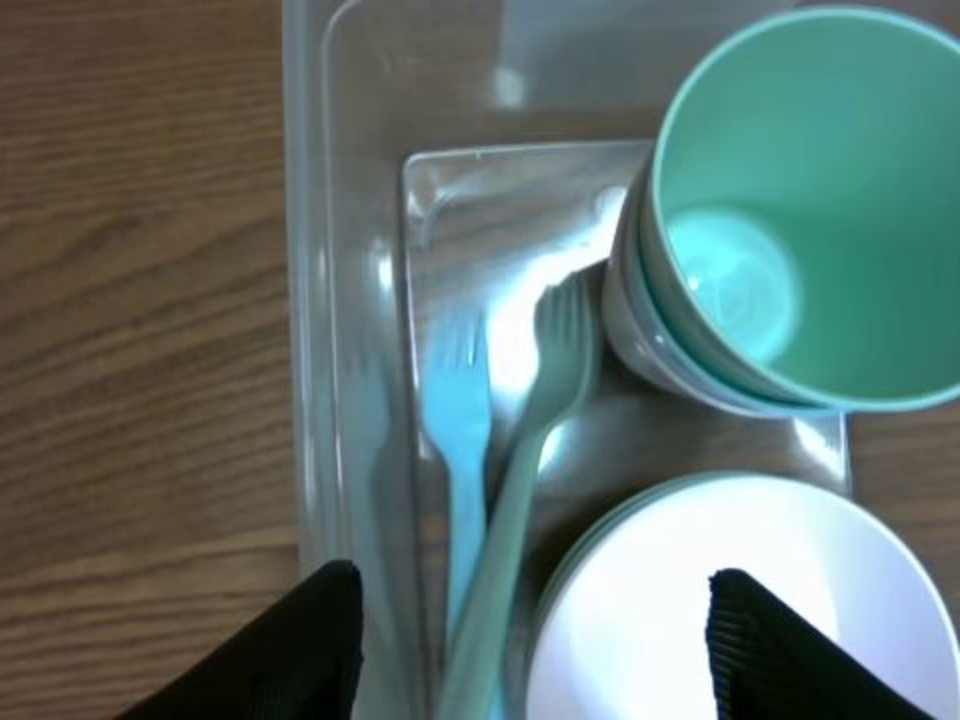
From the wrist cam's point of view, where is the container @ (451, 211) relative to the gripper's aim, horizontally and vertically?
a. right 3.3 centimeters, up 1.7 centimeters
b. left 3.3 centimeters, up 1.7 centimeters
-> b
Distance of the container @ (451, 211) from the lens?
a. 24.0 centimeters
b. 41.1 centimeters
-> a
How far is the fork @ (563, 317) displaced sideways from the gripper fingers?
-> right 0.9 centimeters
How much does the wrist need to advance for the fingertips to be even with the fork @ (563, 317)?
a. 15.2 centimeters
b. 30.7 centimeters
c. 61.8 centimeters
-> a
